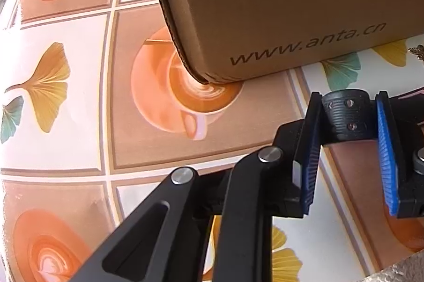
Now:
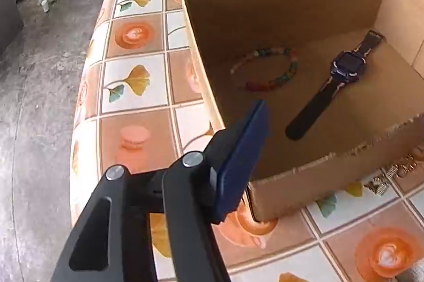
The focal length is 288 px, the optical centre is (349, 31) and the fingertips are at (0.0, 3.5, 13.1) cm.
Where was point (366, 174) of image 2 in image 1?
[416, 33]
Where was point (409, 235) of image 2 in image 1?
out of view
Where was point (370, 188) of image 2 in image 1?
[420, 56]
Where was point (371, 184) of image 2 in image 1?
[422, 51]
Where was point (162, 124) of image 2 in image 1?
out of view
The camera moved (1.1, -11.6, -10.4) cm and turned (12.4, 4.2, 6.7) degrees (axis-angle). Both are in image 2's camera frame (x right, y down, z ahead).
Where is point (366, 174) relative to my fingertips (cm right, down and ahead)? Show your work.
Match in image 1: (416, 33)
Lens distortion: too large to triangulate
Depth by eye ≈ 26.7 cm
Right of the camera ≈ 1.7 cm
Down from the camera ≈ 14.6 cm
From the fingertips = (right, down, depth) − fingertips = (1.7, 14.6, 26.7) − (0.0, 3.5, 13.1) = (1.7, 11.1, 13.6) cm
Between the fingers? no
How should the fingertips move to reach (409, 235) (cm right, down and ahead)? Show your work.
Match in image 1: out of view, so can't triangulate
Depth by eye ≈ 22.6 cm
Right of the camera ≈ 5.9 cm
Down from the camera ≈ 20.2 cm
From the fingertips = (right, down, depth) − fingertips = (5.9, 20.2, 22.6) − (0.0, 3.5, 13.1) = (5.9, 16.7, 9.5) cm
Between the fingers? no
